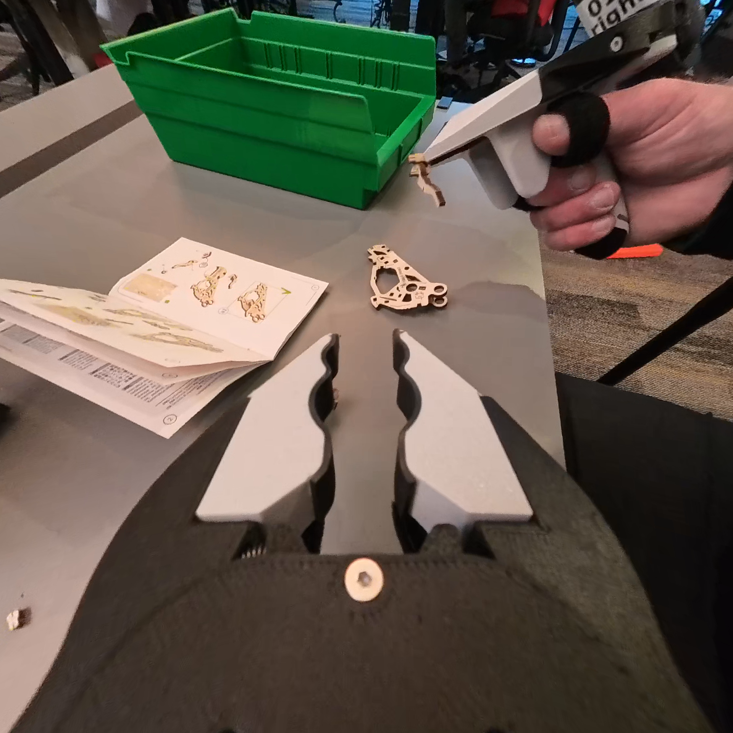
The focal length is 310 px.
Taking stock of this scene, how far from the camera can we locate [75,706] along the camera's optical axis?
3.8cm

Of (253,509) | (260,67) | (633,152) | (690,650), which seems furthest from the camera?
(260,67)

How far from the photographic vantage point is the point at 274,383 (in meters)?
0.100

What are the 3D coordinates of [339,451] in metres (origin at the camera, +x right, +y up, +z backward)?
(-0.017, -0.054, -0.194)

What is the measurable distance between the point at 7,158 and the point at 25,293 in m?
0.367

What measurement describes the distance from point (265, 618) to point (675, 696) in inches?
2.24

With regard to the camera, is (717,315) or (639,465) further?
(717,315)

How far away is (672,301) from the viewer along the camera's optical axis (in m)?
1.255

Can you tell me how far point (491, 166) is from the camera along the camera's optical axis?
20.5cm

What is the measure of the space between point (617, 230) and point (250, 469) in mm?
276

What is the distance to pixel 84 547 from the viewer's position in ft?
0.533

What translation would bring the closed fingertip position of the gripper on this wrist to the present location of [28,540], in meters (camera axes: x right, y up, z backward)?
(-0.180, -0.108, -0.012)

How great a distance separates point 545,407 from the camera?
0.706ft

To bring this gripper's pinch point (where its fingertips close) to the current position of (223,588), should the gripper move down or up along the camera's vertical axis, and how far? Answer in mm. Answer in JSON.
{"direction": "down", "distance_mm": 50}

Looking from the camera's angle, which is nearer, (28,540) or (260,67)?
(28,540)

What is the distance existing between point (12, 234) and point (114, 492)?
1.010 ft

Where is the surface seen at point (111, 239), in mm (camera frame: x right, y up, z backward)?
(-248, 124, -300)

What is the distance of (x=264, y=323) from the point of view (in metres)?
0.239

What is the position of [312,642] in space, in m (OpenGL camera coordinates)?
(-0.007, -0.038, -0.043)

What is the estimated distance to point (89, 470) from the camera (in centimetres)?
18.4

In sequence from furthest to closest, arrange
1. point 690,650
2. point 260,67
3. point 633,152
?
1. point 260,67
2. point 633,152
3. point 690,650

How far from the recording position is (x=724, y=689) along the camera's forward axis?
0.474ft

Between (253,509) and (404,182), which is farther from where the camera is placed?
(404,182)

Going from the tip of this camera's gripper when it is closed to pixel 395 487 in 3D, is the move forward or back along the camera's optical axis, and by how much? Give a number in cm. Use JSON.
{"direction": "back", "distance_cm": 7.1}

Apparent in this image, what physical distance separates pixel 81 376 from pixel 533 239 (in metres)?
0.391

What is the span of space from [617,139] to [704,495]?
0.814 ft

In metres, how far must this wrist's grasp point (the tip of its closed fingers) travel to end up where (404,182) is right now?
0.310
